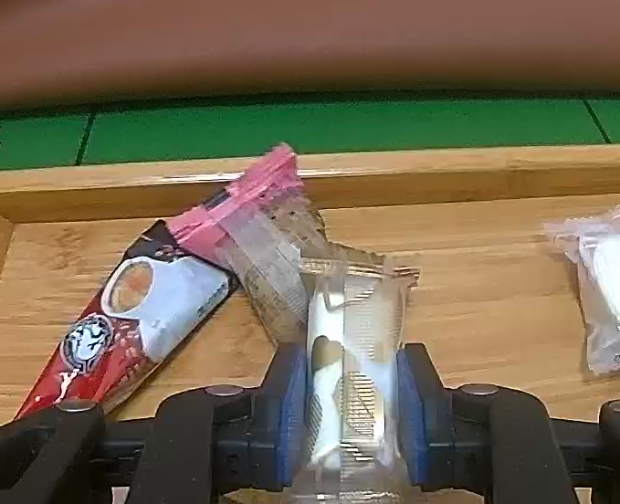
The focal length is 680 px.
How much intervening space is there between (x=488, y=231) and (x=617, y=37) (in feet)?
0.46

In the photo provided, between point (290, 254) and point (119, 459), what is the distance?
0.10 metres

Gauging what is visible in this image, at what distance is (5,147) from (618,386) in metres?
0.26

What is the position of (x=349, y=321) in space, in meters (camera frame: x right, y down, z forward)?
(0.009, 0.016, 0.152)

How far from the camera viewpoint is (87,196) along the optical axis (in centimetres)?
22.6

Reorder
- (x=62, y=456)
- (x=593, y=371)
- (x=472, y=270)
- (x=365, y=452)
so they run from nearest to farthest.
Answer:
(x=62, y=456)
(x=365, y=452)
(x=593, y=371)
(x=472, y=270)

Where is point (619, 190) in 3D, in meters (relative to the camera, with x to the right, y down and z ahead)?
(0.118, -0.022, 0.242)

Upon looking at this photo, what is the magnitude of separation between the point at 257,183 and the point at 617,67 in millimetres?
197

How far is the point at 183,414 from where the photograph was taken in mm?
97

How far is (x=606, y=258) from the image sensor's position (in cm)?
19.9

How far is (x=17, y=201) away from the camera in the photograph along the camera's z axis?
225 mm

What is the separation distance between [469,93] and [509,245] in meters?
0.10

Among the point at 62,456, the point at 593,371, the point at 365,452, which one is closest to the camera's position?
the point at 62,456

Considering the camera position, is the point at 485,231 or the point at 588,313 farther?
the point at 485,231

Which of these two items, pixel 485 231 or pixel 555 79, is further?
pixel 555 79

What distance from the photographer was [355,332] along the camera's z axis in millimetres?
151

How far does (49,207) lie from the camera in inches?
8.98

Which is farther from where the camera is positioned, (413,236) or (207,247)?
(413,236)

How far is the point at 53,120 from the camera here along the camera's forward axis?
0.29m

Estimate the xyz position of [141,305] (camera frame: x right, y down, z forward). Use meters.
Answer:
(-0.049, 0.016, 0.192)

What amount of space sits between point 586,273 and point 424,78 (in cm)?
12.9

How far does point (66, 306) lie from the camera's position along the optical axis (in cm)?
21.0

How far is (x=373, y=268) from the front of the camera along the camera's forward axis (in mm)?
164
